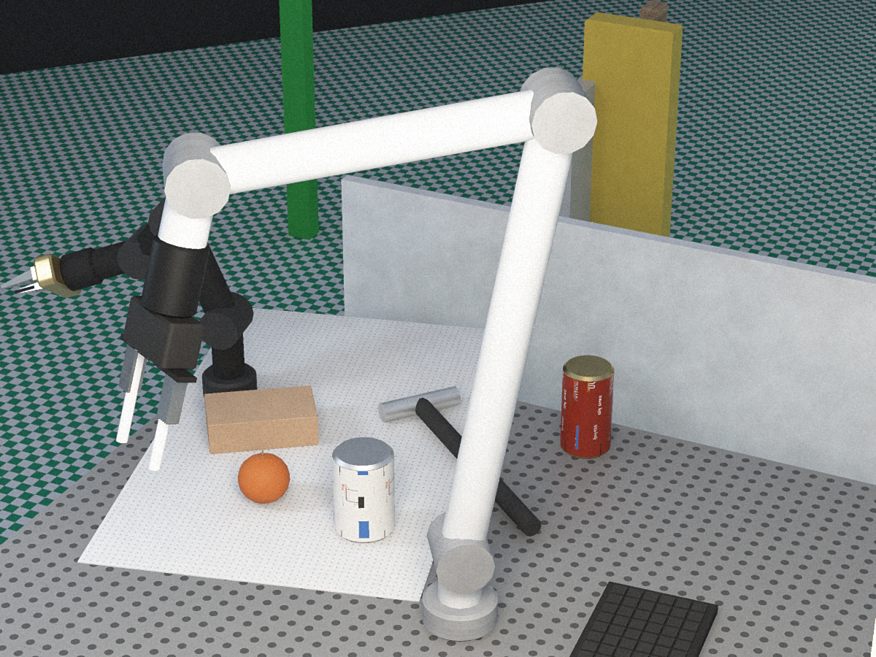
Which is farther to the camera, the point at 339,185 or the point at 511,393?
the point at 339,185

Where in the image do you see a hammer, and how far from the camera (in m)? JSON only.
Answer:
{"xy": [452, 440], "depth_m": 2.516}

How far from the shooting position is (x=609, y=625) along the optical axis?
2182 millimetres

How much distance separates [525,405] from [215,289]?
1.469 feet

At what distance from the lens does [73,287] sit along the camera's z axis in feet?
8.726

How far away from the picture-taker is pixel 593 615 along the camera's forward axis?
219.8 cm

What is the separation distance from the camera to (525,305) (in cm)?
200.8

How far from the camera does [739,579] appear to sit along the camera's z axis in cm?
228.6

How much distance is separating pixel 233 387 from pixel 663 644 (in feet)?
2.489

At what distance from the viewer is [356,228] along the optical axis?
304.3 centimetres

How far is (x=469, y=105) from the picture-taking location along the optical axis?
6.327 ft

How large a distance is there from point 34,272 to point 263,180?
783 mm

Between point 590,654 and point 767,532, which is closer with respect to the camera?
point 590,654

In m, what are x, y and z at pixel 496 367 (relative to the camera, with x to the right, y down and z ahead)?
(0.062, 0.041, 2.040)

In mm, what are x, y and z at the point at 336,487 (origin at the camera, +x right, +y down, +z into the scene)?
(-122, 190, 2329)

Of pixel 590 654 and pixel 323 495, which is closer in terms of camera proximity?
pixel 590 654

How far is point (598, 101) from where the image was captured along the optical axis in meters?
3.757

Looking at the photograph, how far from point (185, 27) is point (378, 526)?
11.995 ft
